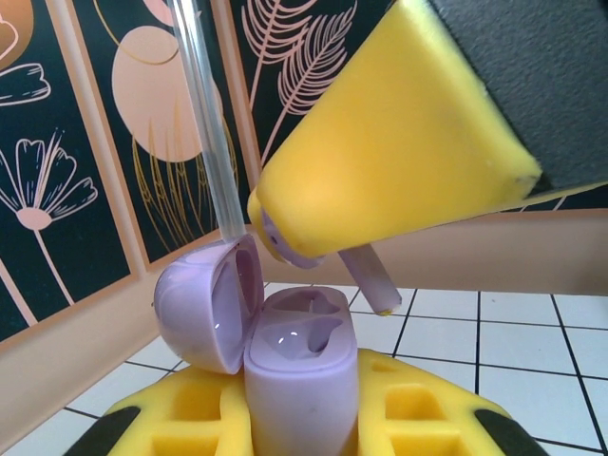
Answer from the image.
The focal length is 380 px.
| the lilac charging case seen at (302, 380) / the lilac earbud seen at (366, 277) distance | 0.02 meters. |
| pixel (582, 297) camera range | 0.54 meters. |
| pixel (399, 404) camera depth | 0.07 meters. |
| farther object (pixel (576, 400) | the lilac charging case seen at (302, 380)) | Pixel (576, 400). |
